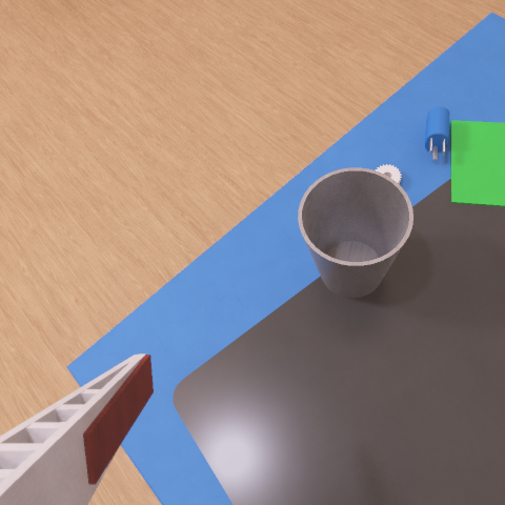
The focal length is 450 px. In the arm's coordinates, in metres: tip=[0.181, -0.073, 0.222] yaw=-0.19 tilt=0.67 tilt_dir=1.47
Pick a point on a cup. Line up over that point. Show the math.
Cup: at (355, 227)
Where the gripper would land if it went straight down: (337, 440)
Offset right in the picture ≈ 0.025 m
Offset up in the picture ≈ 0.182 m
Picture right, in the arm's axes = (cos(yaw), sin(yaw)) = (cos(-0.19), sin(-0.19)) = (0.982, -0.189)
Picture up, in the arm's axes = (-sin(yaw), cos(yaw)) = (0.189, 0.982)
Move = offset right × picture right + offset up × picture up = 0.025 × (0.982, -0.189) + 0.182 × (0.189, 0.982) = (0.059, 0.174) m
Target = tip + move = (0.181, -0.073) + (0.059, 0.174) = (0.240, 0.101) m
Length of the move = √(0.059² + 0.174²) = 0.184 m
Lined up to begin with (within 0.02 m)? 0.184 ≥ 0.02, so no
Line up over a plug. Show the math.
Plug: at (437, 130)
Where the gripper would land if it went straight down: (337, 440)
Offset right in the picture ≈ 0.114 m
Offset up in the picture ≈ 0.288 m
Picture right, in the arm's axes = (cos(yaw), sin(yaw)) = (cos(-0.19), sin(-0.19)) = (0.982, -0.189)
Picture up, in the arm's axes = (-sin(yaw), cos(yaw)) = (0.189, 0.982)
Move = offset right × picture right + offset up × picture up = 0.114 × (0.982, -0.189) + 0.288 × (0.189, 0.982) = (0.166, 0.261) m
Target = tip + move = (0.181, -0.073) + (0.166, 0.261) = (0.347, 0.188) m
Length of the move = √(0.166² + 0.261²) = 0.309 m
Lined up to begin with (within 0.02 m)? 0.309 ≥ 0.02, so no
